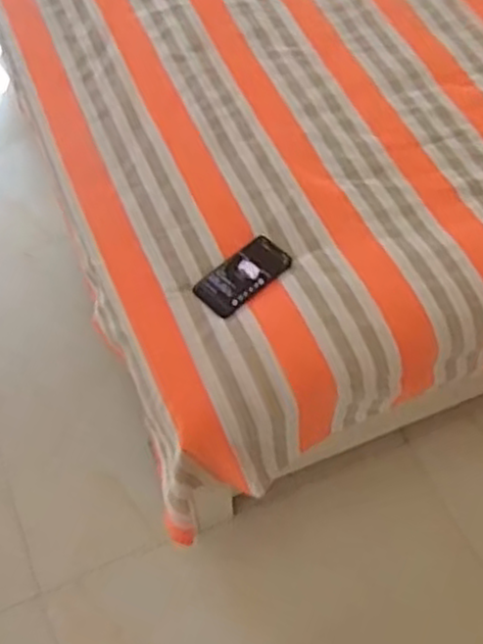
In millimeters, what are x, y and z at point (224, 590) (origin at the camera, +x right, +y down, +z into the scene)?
(-28, 468, 1317)

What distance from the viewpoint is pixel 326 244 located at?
120.0 centimetres

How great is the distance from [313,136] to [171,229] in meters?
0.32

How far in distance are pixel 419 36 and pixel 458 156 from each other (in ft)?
1.04

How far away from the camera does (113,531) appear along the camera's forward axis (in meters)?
1.41

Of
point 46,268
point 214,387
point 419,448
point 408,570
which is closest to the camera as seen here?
point 214,387

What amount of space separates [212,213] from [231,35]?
43.7 cm

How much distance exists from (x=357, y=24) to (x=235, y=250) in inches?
23.34

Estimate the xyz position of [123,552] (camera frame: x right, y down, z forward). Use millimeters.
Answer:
(-216, 424, 1396)

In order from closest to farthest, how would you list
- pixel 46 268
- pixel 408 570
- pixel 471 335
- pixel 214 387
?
1. pixel 214 387
2. pixel 471 335
3. pixel 408 570
4. pixel 46 268

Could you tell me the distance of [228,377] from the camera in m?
1.07

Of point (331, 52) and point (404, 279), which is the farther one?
point (331, 52)

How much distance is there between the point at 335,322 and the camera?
1.12 metres

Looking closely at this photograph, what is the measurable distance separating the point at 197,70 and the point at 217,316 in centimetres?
53.4

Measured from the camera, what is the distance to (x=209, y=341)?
1102mm

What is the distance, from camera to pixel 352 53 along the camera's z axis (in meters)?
1.44

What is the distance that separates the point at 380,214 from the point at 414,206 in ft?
0.20

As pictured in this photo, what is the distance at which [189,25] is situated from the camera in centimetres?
145.7

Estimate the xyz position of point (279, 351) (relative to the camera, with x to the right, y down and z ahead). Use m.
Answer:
(0.058, 0.044, 1.135)

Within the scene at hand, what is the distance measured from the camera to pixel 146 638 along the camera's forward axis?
126.4 centimetres

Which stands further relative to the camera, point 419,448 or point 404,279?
point 419,448

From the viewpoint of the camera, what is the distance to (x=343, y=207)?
123.5 cm

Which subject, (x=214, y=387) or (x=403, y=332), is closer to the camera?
(x=214, y=387)
